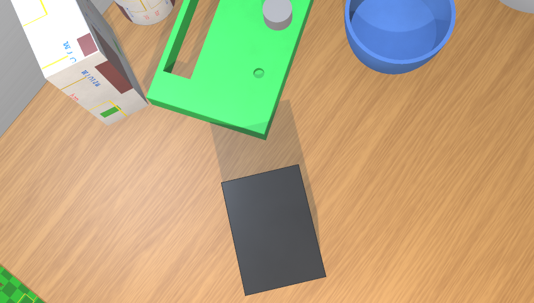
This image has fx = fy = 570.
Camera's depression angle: 78°
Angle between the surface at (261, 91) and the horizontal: 0°
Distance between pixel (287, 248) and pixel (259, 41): 23.5 centimetres
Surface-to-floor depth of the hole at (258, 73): 0.7 centimetres
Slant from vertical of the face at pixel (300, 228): 90°
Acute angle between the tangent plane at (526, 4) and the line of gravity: 0°
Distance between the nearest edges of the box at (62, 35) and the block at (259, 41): 0.4 centimetres
